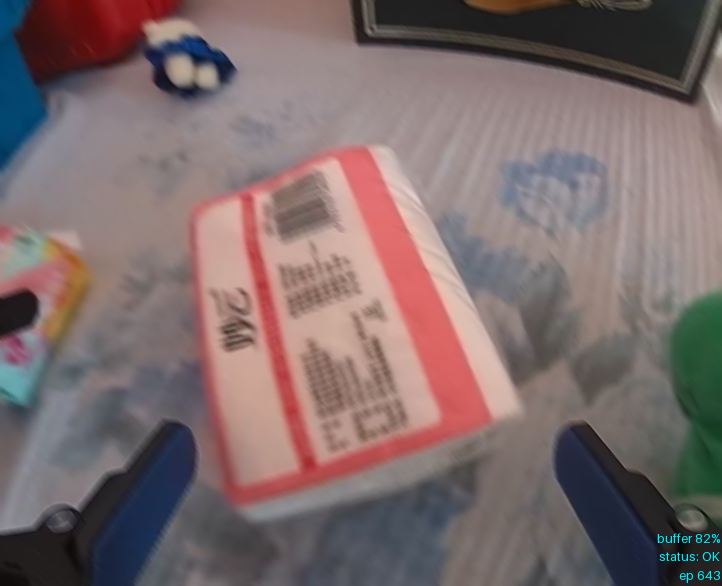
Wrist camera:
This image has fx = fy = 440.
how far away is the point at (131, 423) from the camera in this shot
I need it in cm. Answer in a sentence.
I'd estimate 15.7 centimetres.
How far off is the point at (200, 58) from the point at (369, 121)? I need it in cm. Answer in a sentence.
That's roughly 14.1 centimetres.
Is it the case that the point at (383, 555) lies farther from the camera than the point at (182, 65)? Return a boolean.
false
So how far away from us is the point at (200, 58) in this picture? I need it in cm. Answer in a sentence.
It's about 26.3 centimetres away.
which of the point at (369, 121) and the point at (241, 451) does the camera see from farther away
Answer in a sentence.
The point at (369, 121) is farther.
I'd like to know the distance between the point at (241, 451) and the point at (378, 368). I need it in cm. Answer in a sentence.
It's about 4.1 centimetres.
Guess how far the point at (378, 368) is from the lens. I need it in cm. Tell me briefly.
Somewhere near 10.7 centimetres.
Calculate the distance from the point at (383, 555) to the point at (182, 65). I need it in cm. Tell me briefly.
Just about 30.6 centimetres.
